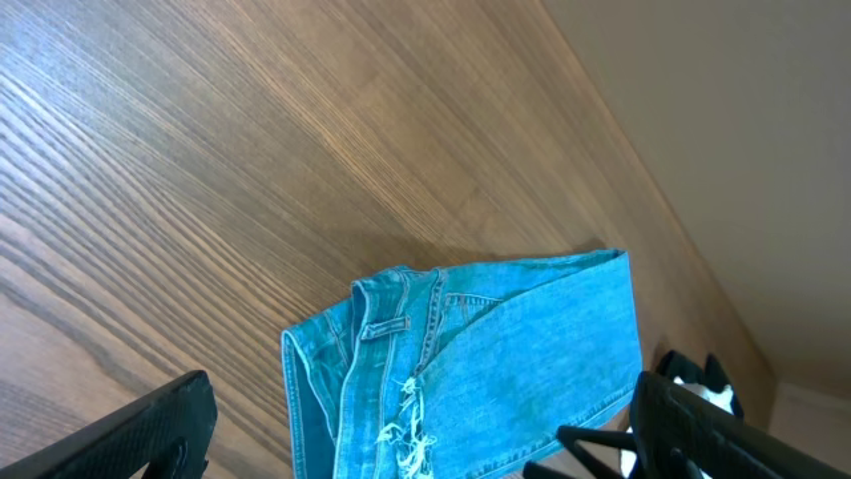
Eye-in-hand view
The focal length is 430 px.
In end-effector terms, how much left/right and up/down until the tool tip points at the fraying at (412, 454)? Answer in millimeters. No need to be exact.
Left 13 millimeters, down 296 millimeters
Lateral offset, tool tip to the denim at (474, 354)? Answer in millimeters. No need to be exact.
Right 52 millimeters
the depth at the fraying at (412, 454)? Answer in millimeters. No need to be exact.
Around 415 millimeters
